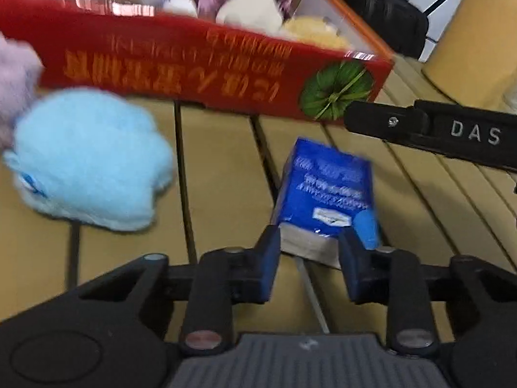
To reach the tall yellow thermos from the image centre, should the gripper move towards or away from the image's right edge?
(a) towards
(b) away from
a
If the wrist camera were aimed at the light blue plush, which way should it pan to aim at the tall yellow thermos, right or left?
(a) left
(b) right
b
If a box is put right beside the blue tissue pack on its right-hand side in the picture, is it horizontally closer to the light blue plush than the blue tissue pack is?
(a) yes
(b) no
b
